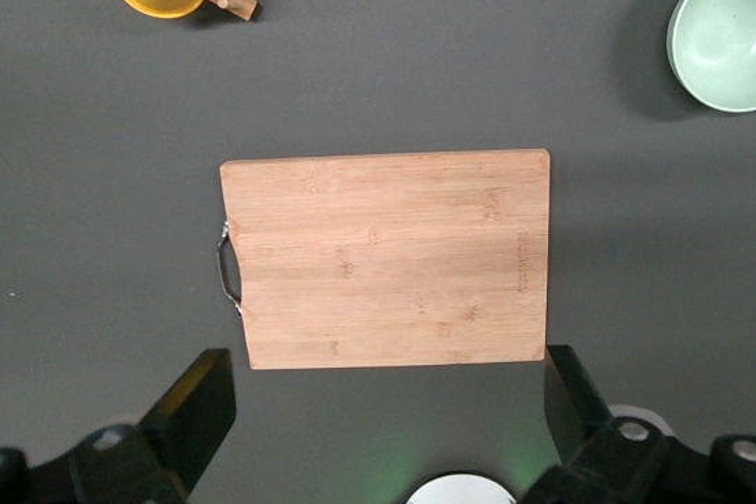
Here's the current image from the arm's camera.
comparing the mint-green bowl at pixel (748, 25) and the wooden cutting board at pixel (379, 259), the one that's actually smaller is the mint-green bowl.
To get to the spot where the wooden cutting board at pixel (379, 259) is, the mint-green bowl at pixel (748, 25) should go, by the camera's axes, 353 millimeters to the left, 230 millimeters down and 63 millimeters forward.
